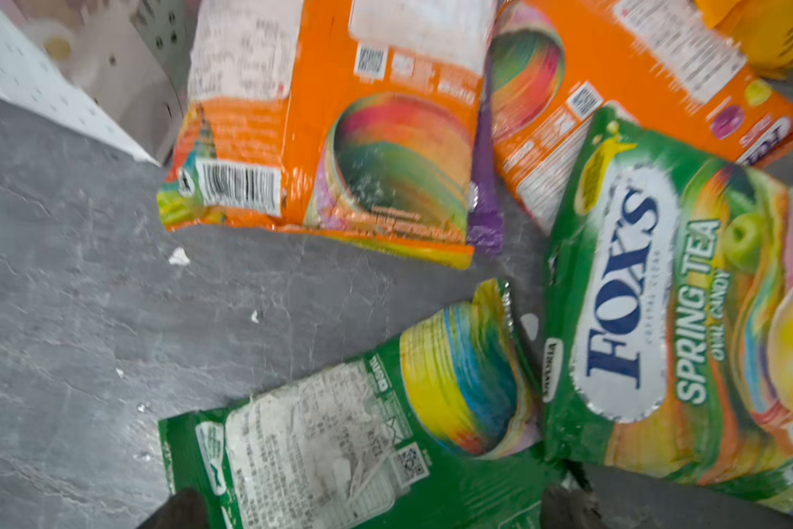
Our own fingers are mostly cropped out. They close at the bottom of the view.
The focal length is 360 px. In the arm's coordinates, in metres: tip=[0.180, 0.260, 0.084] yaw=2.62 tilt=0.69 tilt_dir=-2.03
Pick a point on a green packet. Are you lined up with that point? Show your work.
Green packet: pixel (343, 477)
Spot straight below the gripper: (371, 472)
Error right in the picture ~ -0.011 m
Error up in the picture ~ -0.003 m
Picture right, in the arm's axes = (cos(yaw), sin(yaw)) = (cos(2.62), sin(2.62)) = (-0.867, 0.498)
Picture up, in the arm's axes = (-sin(yaw), cos(yaw)) = (-0.498, -0.867)
Move = error right * picture right + error up * picture up = -0.011 * (-0.867, 0.498) + (-0.003) * (-0.498, -0.867) = (0.011, -0.003) m
New position = tip + move = (0.180, 0.260) + (0.011, -0.003) = (0.191, 0.257) m
Distance to move = sqrt(0.011**2 + (-0.003)**2) = 0.011 m
Lined up (within 0.02 m)? 0.011 < 0.02, so yes
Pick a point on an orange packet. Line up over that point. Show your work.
Orange packet: pixel (330, 126)
Spot straight below the gripper: (371, 472)
Error right in the picture ~ -0.014 m
Error up in the picture ~ 0.120 m
Picture right, in the arm's axes = (cos(yaw), sin(yaw)) = (cos(2.62), sin(2.62)) = (-0.867, 0.498)
Picture up, in the arm's axes = (-sin(yaw), cos(yaw)) = (-0.498, -0.867)
Move = error right * picture right + error up * picture up = -0.014 * (-0.867, 0.498) + 0.120 * (-0.498, -0.867) = (-0.048, -0.111) m
New position = tip + move = (0.180, 0.260) + (-0.048, -0.111) = (0.132, 0.149) m
Distance to move = sqrt((-0.048)**2 + (-0.111)**2) = 0.121 m
Lined up already (within 0.02 m)? 0.121 >= 0.02, so no
